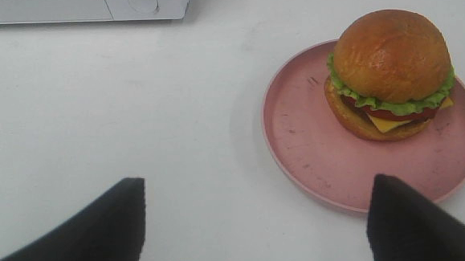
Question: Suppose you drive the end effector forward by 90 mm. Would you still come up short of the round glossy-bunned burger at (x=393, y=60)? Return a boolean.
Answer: true

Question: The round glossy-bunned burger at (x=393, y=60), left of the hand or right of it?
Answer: Going by the photo, right.

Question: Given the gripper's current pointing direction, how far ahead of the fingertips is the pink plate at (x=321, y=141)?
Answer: Estimated 0.253 m.

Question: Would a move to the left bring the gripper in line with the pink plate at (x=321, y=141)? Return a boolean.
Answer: false

